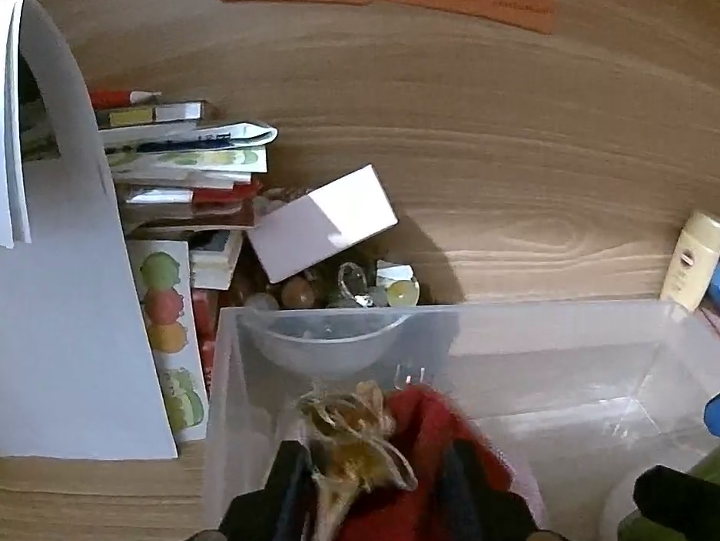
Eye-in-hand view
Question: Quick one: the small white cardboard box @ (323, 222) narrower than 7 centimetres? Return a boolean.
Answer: true

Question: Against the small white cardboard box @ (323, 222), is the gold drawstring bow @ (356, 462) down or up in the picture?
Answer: down

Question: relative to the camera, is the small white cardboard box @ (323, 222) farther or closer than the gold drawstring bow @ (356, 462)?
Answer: farther

